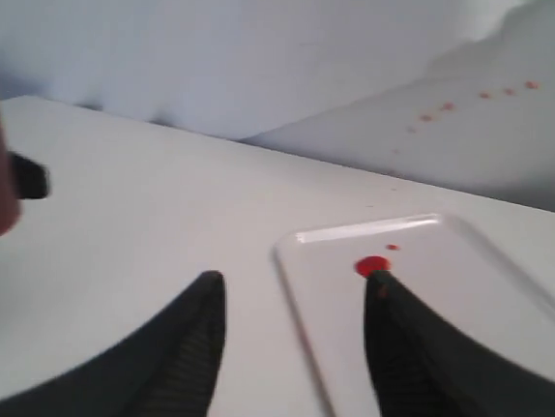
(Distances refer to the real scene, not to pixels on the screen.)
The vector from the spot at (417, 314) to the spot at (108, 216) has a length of 49.9cm.
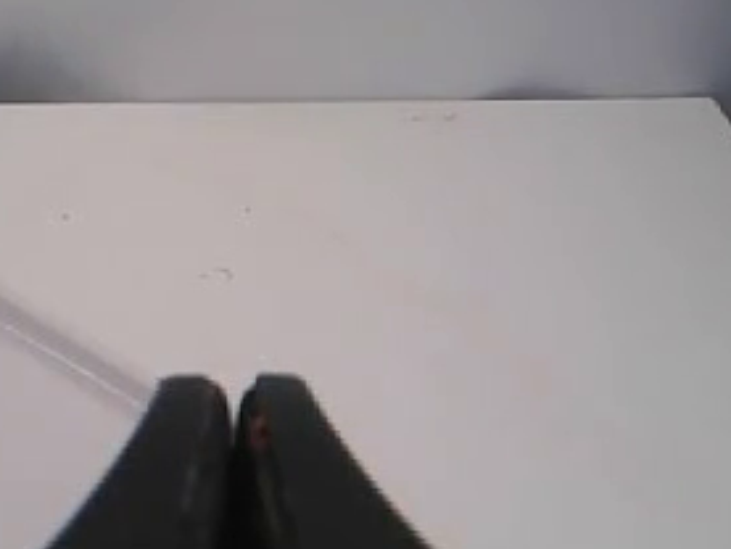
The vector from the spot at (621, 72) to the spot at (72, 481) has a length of 39.8cm.
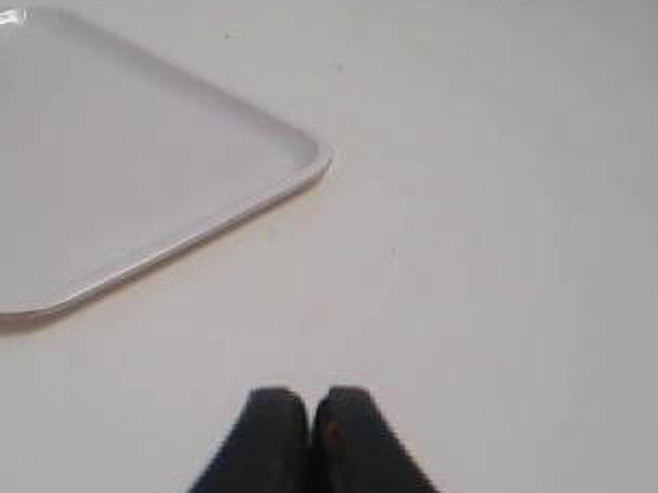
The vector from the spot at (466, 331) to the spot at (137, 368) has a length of 13.2cm.
